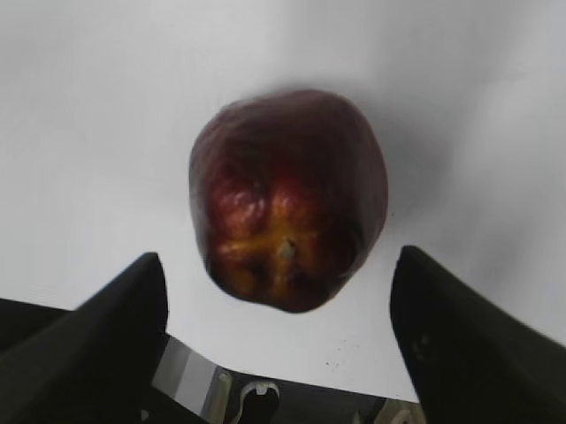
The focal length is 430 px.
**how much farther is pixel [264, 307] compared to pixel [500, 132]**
approximately 4.8 centimeters

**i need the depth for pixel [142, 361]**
approximately 10.4 centimeters

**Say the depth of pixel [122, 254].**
approximately 20.9 centimeters

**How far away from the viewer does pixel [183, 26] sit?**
approximately 16.1 centimeters

